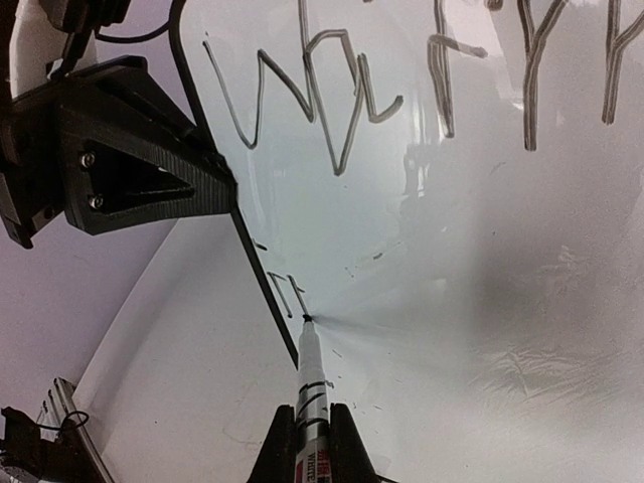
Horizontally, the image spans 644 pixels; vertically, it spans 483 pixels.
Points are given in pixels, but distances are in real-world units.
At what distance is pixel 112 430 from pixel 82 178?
442 millimetres

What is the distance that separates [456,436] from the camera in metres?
0.136

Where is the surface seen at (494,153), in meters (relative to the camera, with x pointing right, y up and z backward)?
(0.040, 0.020, -0.068)

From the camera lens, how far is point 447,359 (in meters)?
0.112

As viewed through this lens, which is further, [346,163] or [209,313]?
[209,313]

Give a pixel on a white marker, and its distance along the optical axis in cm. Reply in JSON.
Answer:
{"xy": [310, 387], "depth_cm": 10.4}

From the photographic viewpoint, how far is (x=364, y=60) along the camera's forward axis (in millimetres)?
73

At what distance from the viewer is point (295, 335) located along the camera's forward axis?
158 millimetres

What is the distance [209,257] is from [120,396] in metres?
0.255

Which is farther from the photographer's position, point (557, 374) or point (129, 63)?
point (129, 63)

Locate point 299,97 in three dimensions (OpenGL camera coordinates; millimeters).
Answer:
(-4, 39, -88)

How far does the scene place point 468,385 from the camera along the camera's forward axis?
0.372 feet

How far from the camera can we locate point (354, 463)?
0.067 meters

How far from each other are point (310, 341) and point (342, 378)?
43 millimetres

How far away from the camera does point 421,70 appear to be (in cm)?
6.7

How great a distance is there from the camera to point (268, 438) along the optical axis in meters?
0.077

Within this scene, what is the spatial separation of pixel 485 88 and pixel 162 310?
20.36 inches

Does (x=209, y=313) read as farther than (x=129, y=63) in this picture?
Yes
